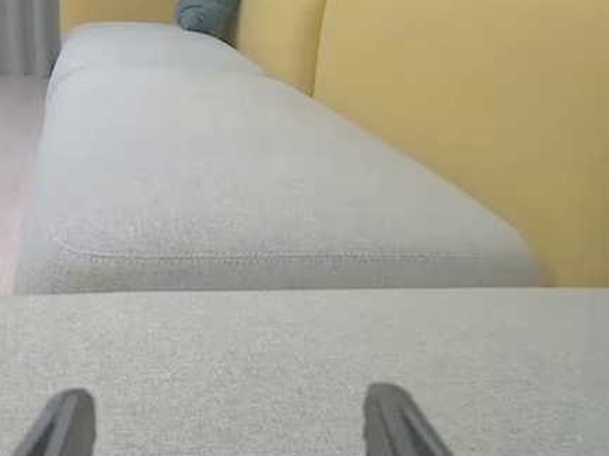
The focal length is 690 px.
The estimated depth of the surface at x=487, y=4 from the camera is 1.030 m.
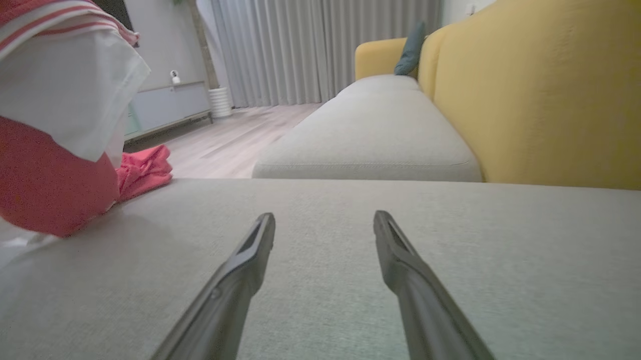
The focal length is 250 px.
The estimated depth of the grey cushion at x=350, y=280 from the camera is 0.205 m.
